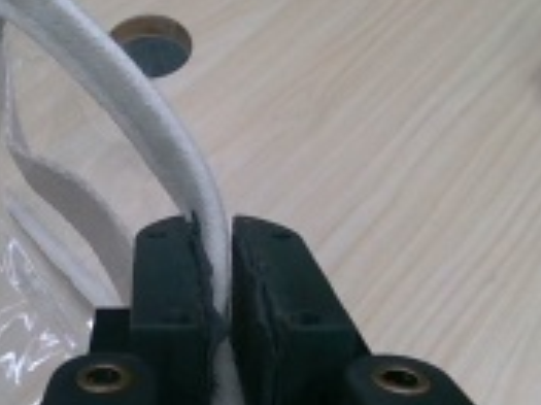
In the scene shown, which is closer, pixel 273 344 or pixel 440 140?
pixel 273 344

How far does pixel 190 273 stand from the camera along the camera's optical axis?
9.1 centimetres

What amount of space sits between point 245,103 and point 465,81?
0.396 ft

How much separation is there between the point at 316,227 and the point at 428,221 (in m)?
0.054

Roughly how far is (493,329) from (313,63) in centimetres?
16.9

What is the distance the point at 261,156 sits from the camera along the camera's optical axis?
0.350 m

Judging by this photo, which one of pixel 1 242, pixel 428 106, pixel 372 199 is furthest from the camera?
pixel 428 106

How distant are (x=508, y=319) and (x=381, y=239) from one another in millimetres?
65

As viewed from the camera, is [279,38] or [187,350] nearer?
[187,350]

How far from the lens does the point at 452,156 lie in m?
0.363

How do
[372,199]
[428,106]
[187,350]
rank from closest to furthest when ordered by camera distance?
[187,350] → [372,199] → [428,106]

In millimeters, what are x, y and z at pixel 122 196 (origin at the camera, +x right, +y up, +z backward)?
(-74, 3, -327)

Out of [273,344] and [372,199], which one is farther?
[372,199]

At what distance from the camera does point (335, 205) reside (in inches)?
13.34

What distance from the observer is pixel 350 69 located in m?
0.388

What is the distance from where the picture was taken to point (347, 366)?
0.077 m

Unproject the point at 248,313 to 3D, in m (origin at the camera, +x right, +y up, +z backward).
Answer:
(-0.003, -0.015, -0.092)

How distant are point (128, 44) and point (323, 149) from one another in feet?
0.434

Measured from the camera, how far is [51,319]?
0.288 meters

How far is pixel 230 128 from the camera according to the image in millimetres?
357

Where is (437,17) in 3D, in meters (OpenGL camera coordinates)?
(0.094, 0.107, -0.416)

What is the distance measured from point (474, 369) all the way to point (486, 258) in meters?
0.056

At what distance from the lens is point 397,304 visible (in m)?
0.314
